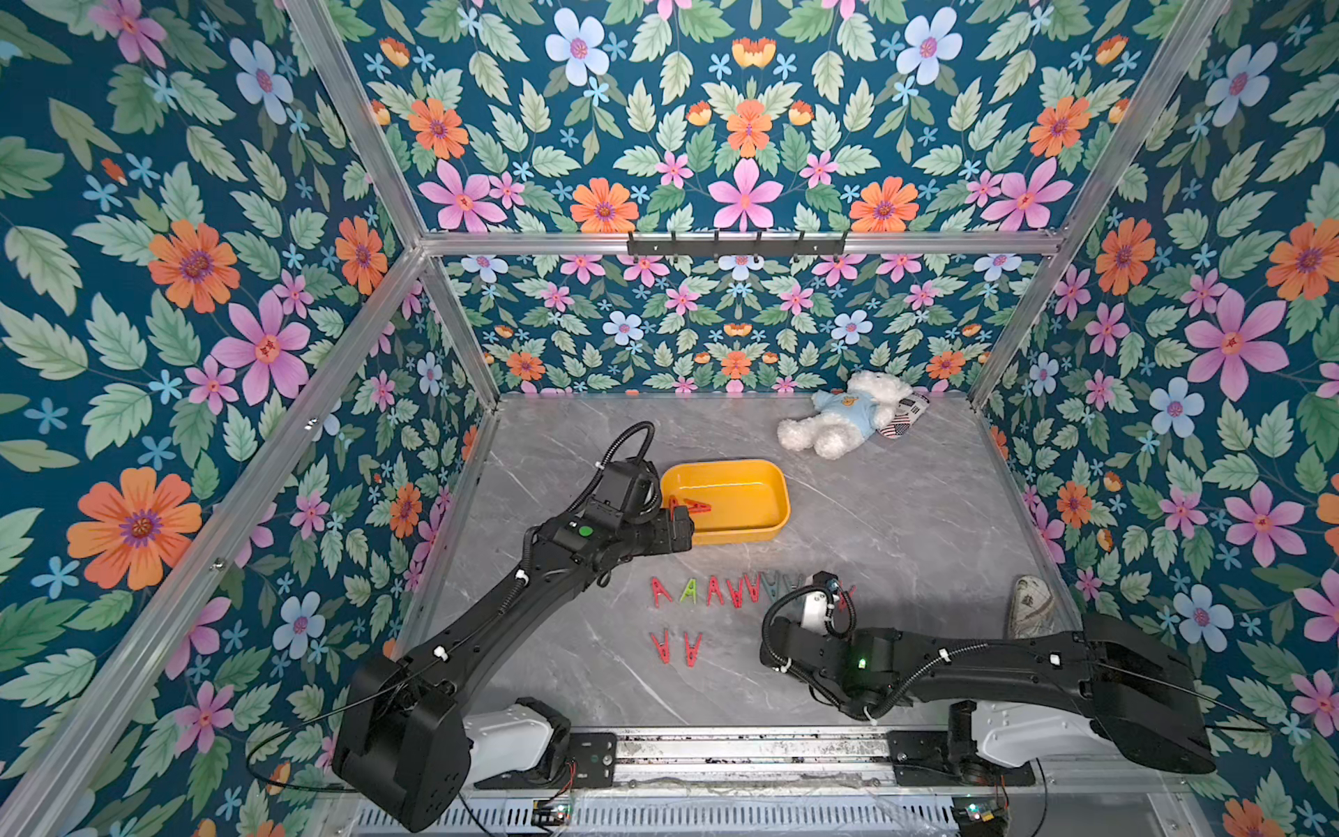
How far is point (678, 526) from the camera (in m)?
0.752
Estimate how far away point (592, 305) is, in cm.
107.0
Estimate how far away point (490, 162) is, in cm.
84.8
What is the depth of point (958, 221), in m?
0.933
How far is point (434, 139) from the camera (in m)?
0.822
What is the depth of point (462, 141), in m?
0.827
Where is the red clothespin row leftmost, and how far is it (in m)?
(658, 588), 0.919 m
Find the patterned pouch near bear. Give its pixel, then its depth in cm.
(909, 408), 115.9 cm
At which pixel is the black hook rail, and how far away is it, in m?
(675, 246), 0.938 m
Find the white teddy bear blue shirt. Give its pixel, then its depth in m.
(843, 419), 1.080 m
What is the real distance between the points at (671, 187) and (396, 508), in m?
0.750
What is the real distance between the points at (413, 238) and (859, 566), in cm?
101.7
